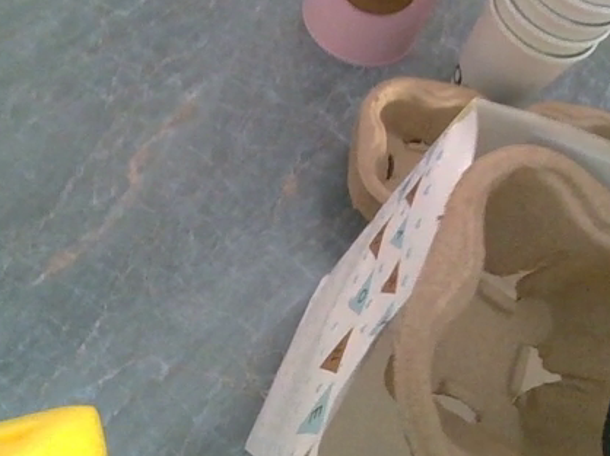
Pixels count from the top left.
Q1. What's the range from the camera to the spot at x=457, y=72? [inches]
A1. 18.4

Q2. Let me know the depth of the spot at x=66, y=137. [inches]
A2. 16.7

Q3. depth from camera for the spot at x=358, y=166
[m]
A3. 0.369

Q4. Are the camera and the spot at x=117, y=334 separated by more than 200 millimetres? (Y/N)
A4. Y.

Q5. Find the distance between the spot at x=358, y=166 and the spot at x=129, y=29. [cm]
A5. 23.2

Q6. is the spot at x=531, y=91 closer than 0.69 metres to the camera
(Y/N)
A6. Y.

